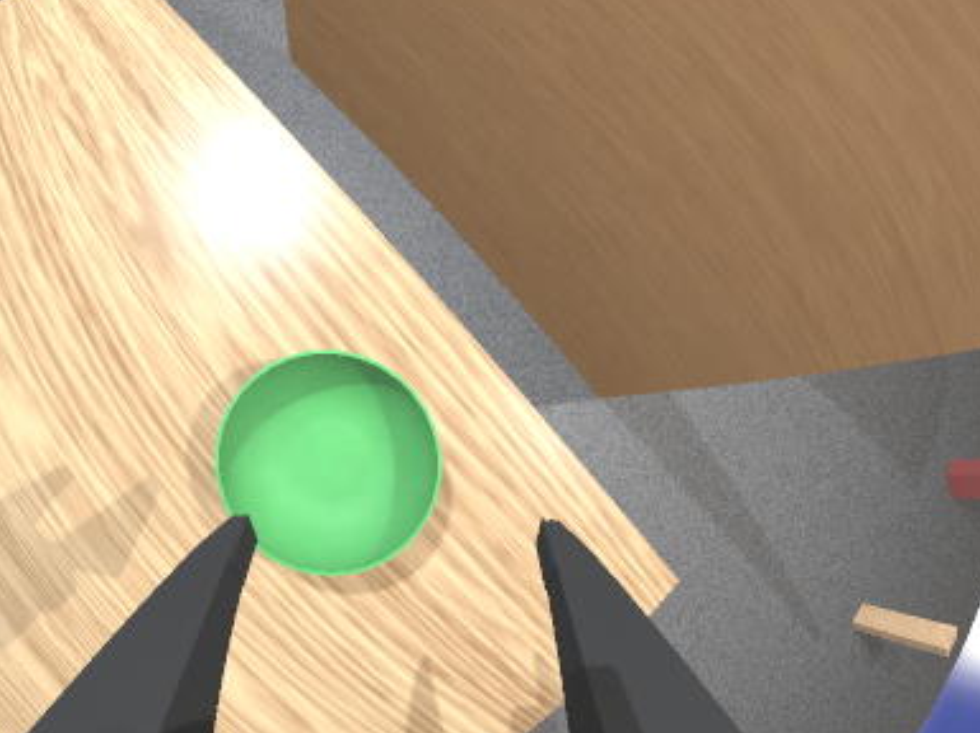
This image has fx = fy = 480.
- Do you know how far the fingertips are from the bowl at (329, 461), in cm? Number only.
= 26.3
- tcp to the spot at (314, 316) along the approach axis, how far
(Unit: cm) Number only.
= 27.5
- How far do you have to raise or lower the gripper, in its own frame, to point straight at the spot at (507, 698), in cm? Number only. Positive means up.
= -37.0
